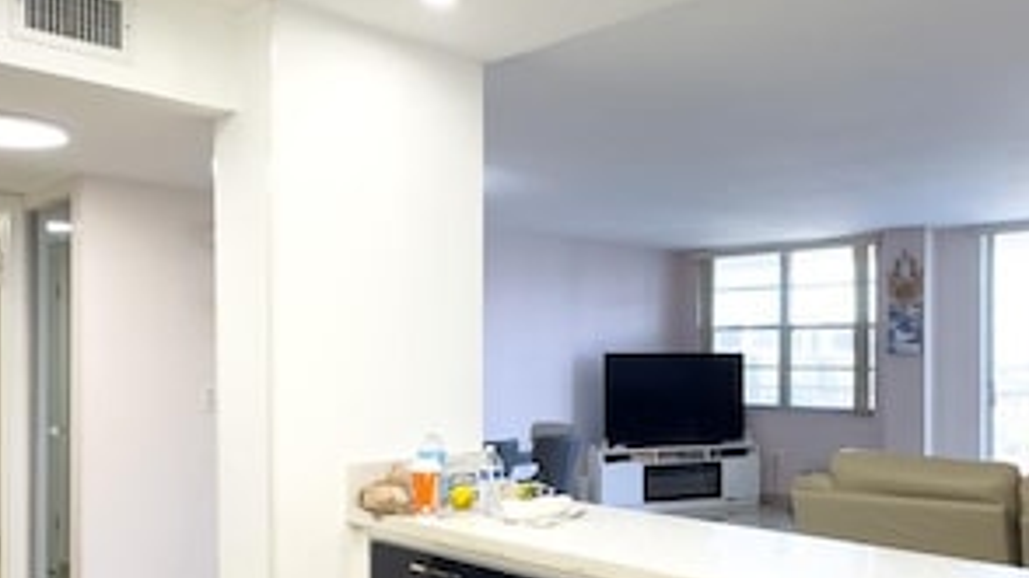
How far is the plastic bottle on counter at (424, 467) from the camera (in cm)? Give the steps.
Opposite edges: (430, 431), (421, 513)
True size ≈ 24.7 cm
Size in the image = √((430 - 421)² + (513 - 431)²) = 82 px
Focal length ≈ 910 px
Distance = focal length × true size / size in the image = 910 × 24.7 / 82 = 274.1 cm
